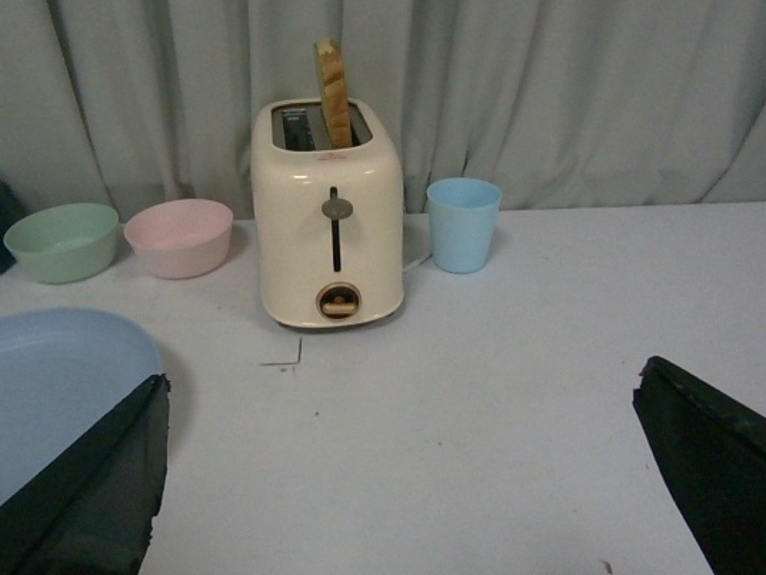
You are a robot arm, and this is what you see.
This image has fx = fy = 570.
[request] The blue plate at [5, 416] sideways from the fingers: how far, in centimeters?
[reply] 26.5 cm left or so.
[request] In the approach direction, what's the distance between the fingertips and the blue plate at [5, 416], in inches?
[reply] Roughly 9.4 in.
